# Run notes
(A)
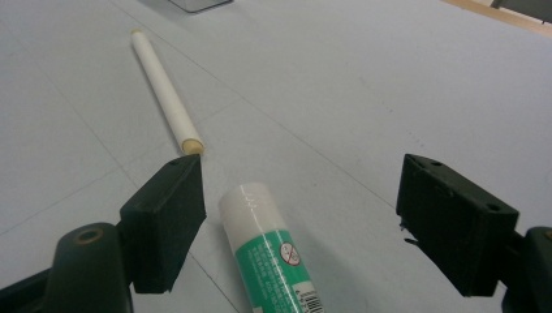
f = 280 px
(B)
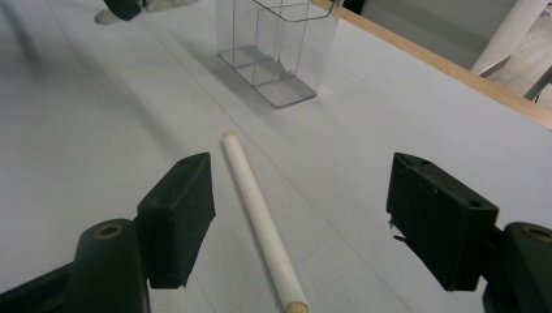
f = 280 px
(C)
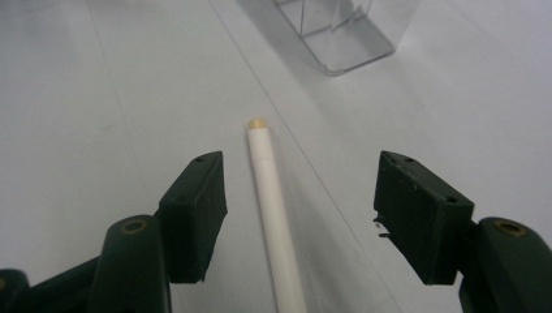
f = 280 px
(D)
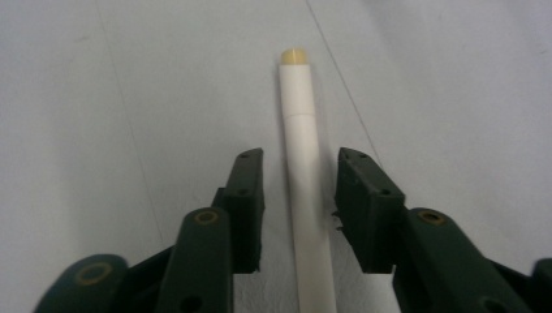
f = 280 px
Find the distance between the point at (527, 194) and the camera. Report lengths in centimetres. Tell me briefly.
The depth of the point at (527, 194) is 11.3 centimetres.
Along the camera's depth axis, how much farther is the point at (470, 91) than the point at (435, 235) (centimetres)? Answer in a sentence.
Behind the point at (435, 235), at a greater camera distance, sits the point at (470, 91), by 5.9 centimetres.
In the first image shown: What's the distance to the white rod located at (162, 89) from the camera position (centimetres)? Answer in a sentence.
The depth at the white rod located at (162, 89) is 19.2 centimetres.
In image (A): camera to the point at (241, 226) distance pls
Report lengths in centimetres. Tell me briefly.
The depth at the point at (241, 226) is 11.7 centimetres.
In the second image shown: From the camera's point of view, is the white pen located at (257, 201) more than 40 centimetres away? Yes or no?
no
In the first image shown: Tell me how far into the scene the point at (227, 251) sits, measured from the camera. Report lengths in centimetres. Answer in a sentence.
The point at (227, 251) appears at a camera distance of 13.4 centimetres.
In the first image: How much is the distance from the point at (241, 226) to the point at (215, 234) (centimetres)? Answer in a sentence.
The Euclidean distance from the point at (241, 226) to the point at (215, 234) measures 2.9 centimetres.
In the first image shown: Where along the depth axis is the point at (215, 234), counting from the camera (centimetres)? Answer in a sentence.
Measured from the camera, the point at (215, 234) is 13.9 centimetres away.
